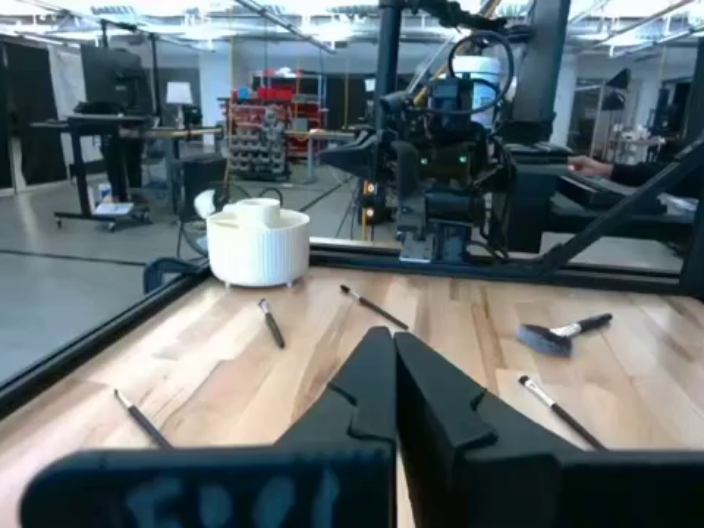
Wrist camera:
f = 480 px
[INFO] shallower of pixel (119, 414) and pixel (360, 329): pixel (119, 414)
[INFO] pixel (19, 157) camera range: 3.556 m
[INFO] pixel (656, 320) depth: 0.496 m
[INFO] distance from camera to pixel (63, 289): 2.428 m
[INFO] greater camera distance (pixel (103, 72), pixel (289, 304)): pixel (103, 72)
